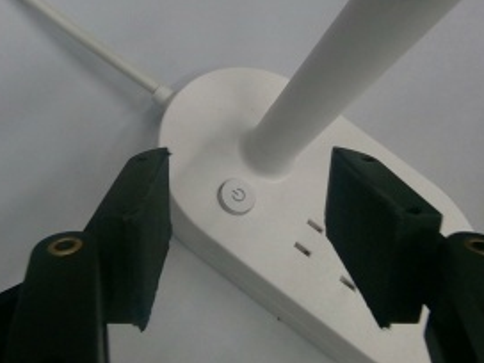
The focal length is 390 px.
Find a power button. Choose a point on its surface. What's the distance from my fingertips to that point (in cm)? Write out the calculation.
Where the fingertips would meet: at (248, 178), depth ≈ 11.4 cm
Power button: at (235, 196), depth ≈ 16.5 cm
Forward = object depth - fingertip depth = 16.5 - 11.4 = 5.1 cm
Right of the fingertips ≈ -0.1 cm
Down from the fingertips ≈ 1.1 cm
Straight-line distance = sqrt(forward^2 + right^2 + down^2) = sqrt(5.1^2 + (-0.1)^2 + 1.1^2) = 5.2 cm
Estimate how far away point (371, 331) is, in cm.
15.7
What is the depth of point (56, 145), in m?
0.188
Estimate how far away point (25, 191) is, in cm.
17.5
